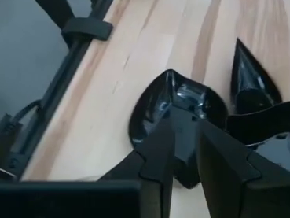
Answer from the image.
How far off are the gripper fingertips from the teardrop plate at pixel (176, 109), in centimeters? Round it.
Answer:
13 centimeters
